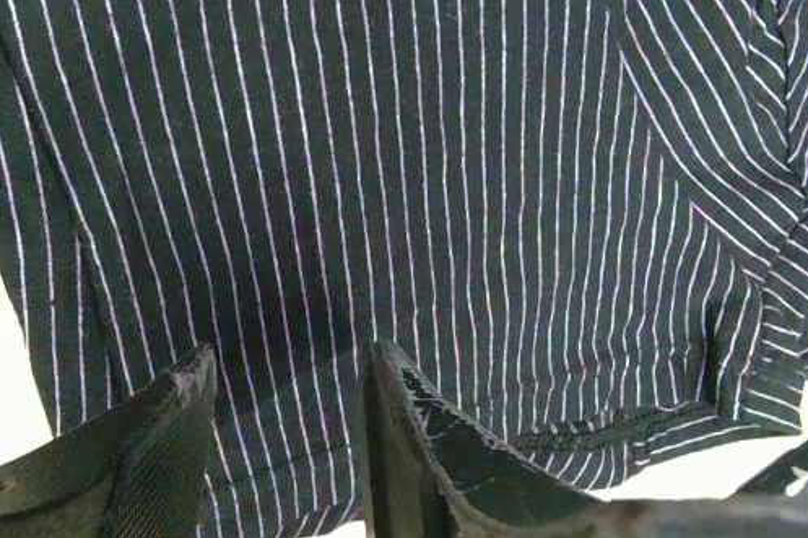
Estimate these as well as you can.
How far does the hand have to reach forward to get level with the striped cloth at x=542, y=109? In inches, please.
It's 1.7 in.
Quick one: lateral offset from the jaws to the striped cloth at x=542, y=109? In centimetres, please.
5.4 cm right, more or less.
